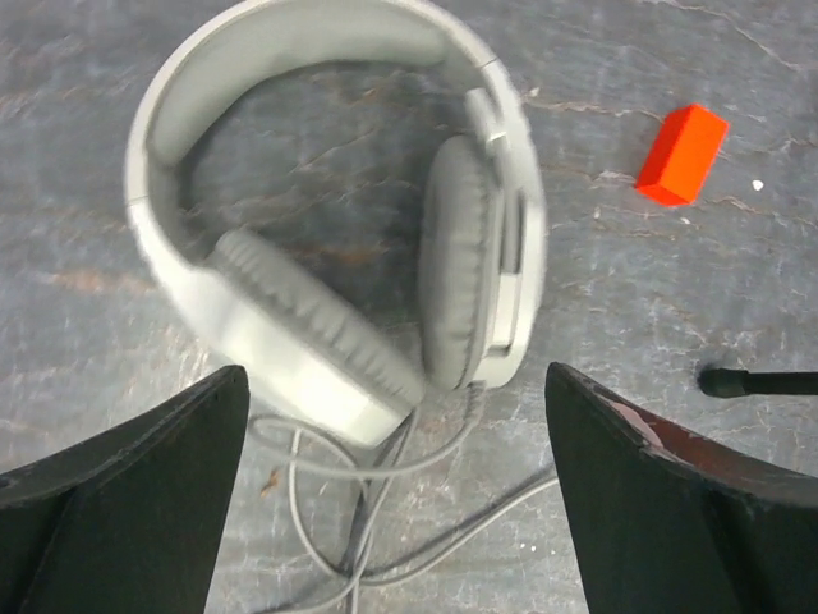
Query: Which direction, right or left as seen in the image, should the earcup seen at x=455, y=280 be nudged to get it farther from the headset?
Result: right
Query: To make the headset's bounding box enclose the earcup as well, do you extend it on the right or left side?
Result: right
